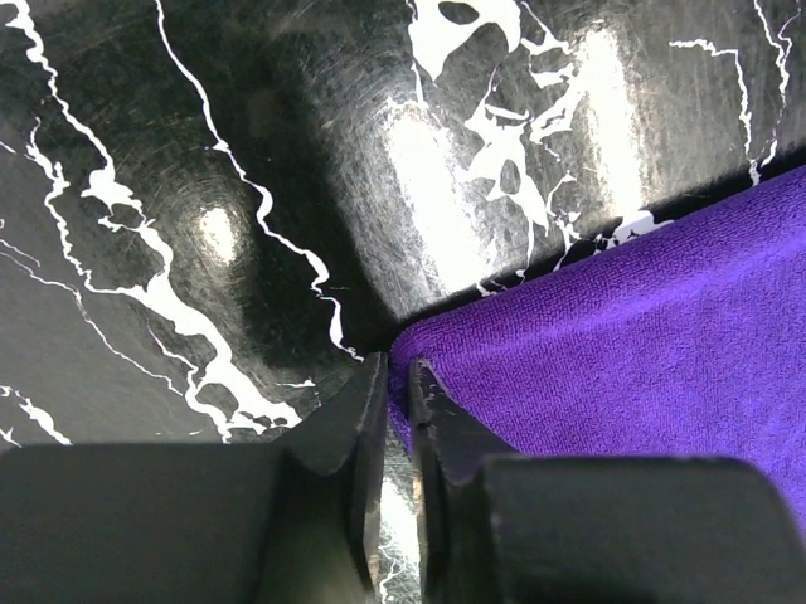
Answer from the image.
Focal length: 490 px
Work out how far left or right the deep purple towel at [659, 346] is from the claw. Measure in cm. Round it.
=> right 9 cm
